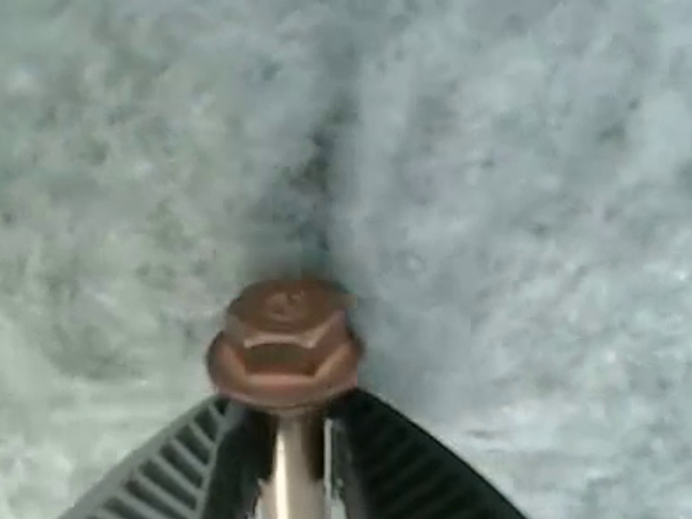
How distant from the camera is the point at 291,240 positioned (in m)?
0.111

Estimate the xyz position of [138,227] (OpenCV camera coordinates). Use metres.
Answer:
(-0.028, -0.004, 0.109)

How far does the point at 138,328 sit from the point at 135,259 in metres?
0.012

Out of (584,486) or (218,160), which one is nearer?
(218,160)

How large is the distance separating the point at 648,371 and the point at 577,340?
0.047ft

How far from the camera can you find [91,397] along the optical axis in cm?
12.2

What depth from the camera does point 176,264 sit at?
112 millimetres

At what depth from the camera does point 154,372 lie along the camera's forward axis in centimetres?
12.1

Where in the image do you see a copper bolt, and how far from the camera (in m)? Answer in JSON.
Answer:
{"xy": [291, 450], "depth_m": 0.116}

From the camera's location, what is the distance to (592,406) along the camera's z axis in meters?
0.131

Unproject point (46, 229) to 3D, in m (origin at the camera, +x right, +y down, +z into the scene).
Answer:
(-0.040, -0.004, 0.108)

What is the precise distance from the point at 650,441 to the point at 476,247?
5.2 cm

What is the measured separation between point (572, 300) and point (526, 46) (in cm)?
3.9

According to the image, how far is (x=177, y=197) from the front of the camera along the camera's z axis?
0.107m

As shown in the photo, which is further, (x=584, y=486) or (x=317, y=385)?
(x=584, y=486)

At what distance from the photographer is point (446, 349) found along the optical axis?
4.84 inches

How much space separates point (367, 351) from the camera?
0.399ft
